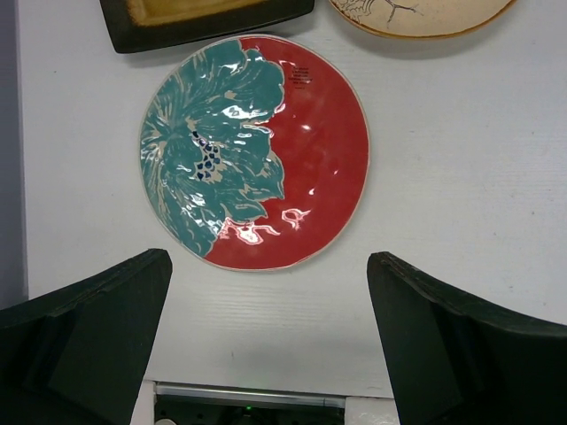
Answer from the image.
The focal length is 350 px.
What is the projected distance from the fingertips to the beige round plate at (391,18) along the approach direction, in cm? 25.1 cm
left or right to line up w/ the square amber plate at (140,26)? left
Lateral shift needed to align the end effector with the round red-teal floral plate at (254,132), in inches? 0.8 in to the left
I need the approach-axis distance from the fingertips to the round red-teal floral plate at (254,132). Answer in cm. 18.9 cm
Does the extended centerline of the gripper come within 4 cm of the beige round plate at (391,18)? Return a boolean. false
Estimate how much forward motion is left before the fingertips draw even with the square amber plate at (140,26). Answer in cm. 25.9 cm
